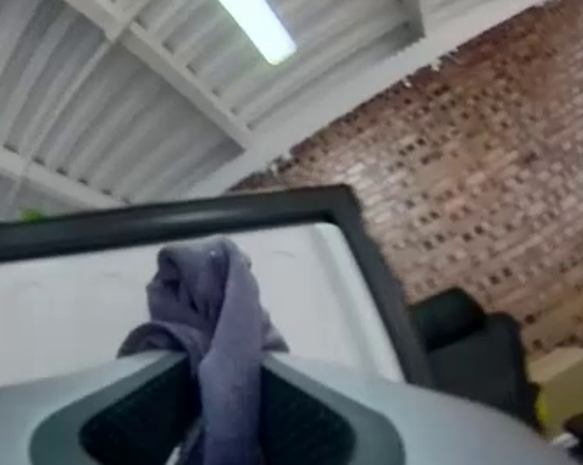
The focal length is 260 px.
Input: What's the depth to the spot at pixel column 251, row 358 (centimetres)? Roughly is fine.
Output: Somewhere near 10 centimetres.
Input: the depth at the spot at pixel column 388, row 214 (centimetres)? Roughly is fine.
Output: I'd estimate 158 centimetres.
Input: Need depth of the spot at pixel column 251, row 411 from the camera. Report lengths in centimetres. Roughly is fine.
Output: Somewhere near 10 centimetres.
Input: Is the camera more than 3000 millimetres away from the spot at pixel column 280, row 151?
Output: No.
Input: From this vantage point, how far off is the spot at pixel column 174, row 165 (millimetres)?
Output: 2257 millimetres.
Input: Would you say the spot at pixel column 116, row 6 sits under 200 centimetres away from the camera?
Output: Yes.
